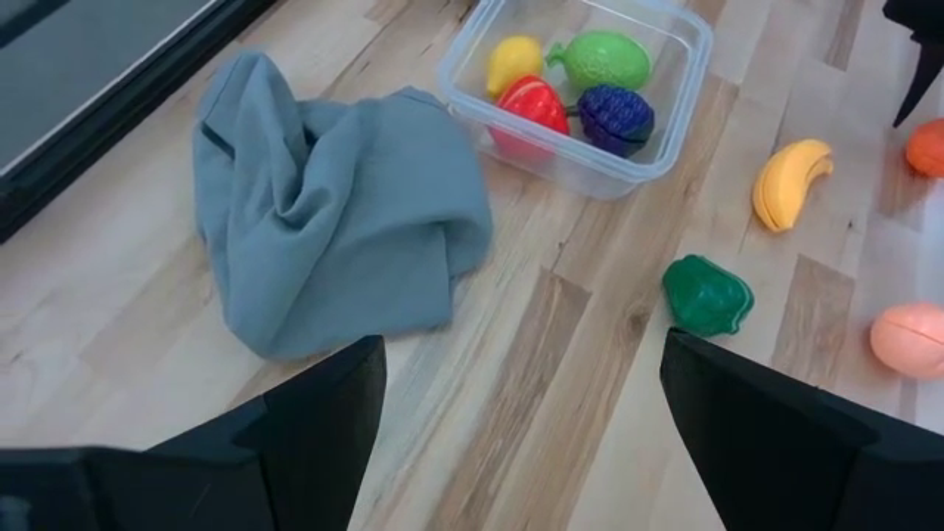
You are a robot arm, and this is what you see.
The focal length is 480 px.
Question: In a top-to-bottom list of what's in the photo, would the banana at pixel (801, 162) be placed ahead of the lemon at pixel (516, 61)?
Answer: no

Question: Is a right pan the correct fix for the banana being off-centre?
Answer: yes

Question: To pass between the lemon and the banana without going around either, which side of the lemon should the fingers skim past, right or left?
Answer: right

